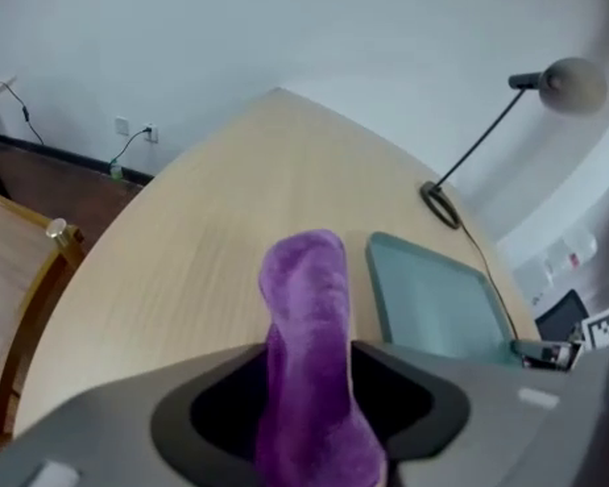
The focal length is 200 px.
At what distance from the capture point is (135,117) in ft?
2.179

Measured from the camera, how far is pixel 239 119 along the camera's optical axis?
1.053 ft

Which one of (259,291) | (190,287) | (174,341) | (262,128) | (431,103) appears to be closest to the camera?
(174,341)

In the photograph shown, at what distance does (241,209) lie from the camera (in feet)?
0.608

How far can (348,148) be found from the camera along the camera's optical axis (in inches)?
17.77

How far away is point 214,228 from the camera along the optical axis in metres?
0.159

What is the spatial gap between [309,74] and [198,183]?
28.55 inches

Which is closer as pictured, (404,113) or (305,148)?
(305,148)

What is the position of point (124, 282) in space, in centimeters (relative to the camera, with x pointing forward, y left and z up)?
(10.1, 11.9, -2.6)

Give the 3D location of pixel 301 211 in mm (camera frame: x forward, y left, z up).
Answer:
(224, 4, 37)

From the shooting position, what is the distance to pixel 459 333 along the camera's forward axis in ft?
0.681

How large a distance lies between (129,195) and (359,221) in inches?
45.60

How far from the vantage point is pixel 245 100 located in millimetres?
671

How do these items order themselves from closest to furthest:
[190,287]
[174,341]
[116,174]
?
[174,341] < [190,287] < [116,174]

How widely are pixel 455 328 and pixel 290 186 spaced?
11.15 inches

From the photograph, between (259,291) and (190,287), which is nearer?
(190,287)

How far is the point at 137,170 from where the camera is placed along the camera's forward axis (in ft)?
2.806

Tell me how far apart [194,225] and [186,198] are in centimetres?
3.6

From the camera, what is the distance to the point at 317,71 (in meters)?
0.601

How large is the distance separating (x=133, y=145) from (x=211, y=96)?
0.521 m

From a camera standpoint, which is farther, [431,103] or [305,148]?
[431,103]

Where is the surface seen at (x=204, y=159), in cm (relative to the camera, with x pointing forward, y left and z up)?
(21.0, 11.8, 10.1)

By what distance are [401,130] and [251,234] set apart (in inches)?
34.06
